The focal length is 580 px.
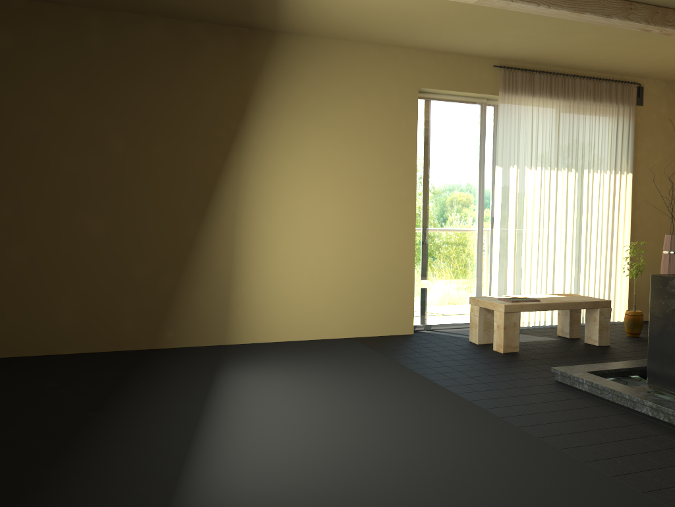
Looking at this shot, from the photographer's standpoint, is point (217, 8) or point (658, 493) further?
point (217, 8)

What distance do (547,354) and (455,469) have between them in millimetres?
2527

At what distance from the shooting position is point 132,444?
108 inches

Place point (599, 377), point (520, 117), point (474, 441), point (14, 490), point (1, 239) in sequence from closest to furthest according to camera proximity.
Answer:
1. point (14, 490)
2. point (474, 441)
3. point (599, 377)
4. point (1, 239)
5. point (520, 117)

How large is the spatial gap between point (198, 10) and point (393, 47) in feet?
5.89

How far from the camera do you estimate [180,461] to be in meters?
2.56

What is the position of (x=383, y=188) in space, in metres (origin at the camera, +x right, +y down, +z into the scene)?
(0.43, -0.52, 5.38)

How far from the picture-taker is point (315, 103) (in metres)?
5.12

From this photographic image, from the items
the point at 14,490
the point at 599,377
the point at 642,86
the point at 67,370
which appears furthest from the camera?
the point at 642,86

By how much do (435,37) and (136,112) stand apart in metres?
2.59

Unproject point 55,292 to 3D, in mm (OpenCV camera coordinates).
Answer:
(-2162, 364, 4485)

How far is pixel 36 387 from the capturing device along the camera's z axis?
364cm

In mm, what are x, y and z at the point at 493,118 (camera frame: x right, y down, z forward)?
(1591, -1285, 5964)

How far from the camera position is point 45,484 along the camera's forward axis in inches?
91.0

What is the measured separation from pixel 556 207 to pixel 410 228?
165 cm

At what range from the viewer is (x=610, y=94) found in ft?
20.3

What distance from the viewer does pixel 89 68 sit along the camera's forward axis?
14.8ft

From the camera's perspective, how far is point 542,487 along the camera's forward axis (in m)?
2.35

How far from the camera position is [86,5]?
4.43 meters

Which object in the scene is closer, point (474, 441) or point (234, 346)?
point (474, 441)

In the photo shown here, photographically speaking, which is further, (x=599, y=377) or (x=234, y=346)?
(x=234, y=346)

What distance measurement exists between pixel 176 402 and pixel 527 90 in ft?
14.6

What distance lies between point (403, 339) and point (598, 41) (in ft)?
10.3
